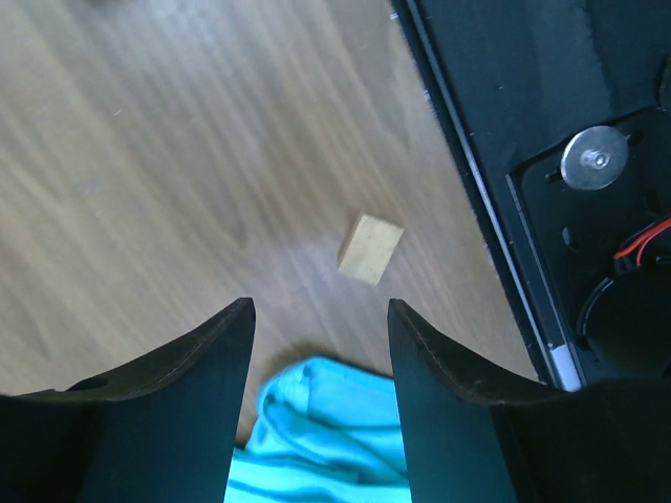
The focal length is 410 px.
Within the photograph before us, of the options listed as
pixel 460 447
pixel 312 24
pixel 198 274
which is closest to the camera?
pixel 460 447

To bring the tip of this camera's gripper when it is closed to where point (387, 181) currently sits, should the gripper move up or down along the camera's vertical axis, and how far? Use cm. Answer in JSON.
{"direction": "up", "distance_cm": 5.5}

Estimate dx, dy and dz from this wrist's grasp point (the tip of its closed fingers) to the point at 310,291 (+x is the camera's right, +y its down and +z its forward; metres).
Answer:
(-0.008, 0.000, 0.070)

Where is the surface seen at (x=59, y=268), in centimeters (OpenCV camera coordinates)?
(-14.7, 0.6, 21.4)

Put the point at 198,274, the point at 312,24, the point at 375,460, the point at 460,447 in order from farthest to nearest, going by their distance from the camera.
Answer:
the point at 375,460 → the point at 198,274 → the point at 312,24 → the point at 460,447

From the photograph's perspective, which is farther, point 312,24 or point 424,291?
point 424,291

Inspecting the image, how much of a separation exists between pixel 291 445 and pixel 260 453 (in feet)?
0.08

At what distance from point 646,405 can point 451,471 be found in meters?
0.04

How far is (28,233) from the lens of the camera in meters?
0.21

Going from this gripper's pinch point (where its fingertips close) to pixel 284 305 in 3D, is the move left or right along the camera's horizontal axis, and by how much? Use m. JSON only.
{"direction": "left", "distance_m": 0.023}

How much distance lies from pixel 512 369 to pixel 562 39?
0.17 meters

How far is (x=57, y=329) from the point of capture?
0.745 ft

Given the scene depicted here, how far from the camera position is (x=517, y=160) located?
0.640ft

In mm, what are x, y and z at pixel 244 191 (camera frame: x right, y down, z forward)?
(-45, -32, 199)

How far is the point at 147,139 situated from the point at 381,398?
187mm

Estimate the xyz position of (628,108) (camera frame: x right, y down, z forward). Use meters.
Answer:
(0.133, -0.068, 0.186)

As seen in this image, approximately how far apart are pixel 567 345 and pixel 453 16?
7.24 inches

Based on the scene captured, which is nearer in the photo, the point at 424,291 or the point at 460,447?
the point at 460,447

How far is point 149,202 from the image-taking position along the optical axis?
0.20 metres

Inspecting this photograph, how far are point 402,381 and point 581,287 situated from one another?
14.9 centimetres

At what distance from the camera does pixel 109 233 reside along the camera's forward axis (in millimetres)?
206

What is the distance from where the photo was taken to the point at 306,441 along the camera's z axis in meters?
0.23

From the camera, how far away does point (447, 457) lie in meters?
0.07

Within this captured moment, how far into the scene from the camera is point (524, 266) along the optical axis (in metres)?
0.22

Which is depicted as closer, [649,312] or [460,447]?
[460,447]

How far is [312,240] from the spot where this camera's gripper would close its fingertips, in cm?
6.6

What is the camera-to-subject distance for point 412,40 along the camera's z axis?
0.18m
